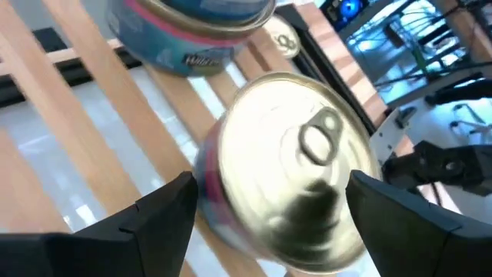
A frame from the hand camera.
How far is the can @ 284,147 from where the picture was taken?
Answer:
4.0 in.
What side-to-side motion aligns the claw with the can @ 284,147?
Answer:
Right by 0.2 in.
